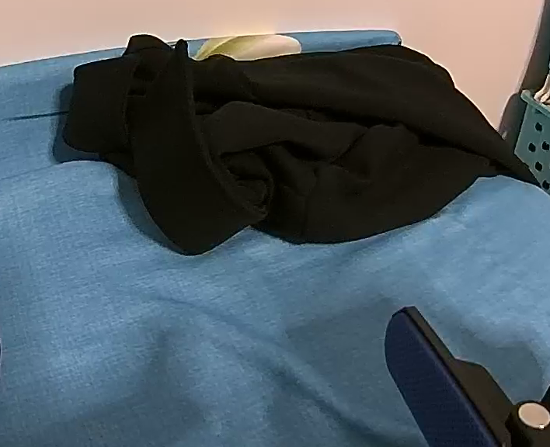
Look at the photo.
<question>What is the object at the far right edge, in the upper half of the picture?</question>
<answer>It is part of a teal basket or container with round holes in its side.</answer>
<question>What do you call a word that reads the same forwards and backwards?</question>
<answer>A palindrome</answer>
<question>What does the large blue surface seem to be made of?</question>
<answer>It seems to be made of woven fabric.</answer>
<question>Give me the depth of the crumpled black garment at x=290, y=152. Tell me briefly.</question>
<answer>About 10.7 inches from the camera.</answer>
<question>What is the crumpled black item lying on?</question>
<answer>A blue bed cover</answer>
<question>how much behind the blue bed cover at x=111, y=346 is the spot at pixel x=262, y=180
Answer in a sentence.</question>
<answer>It's 2.0 inches deeper.</answer>
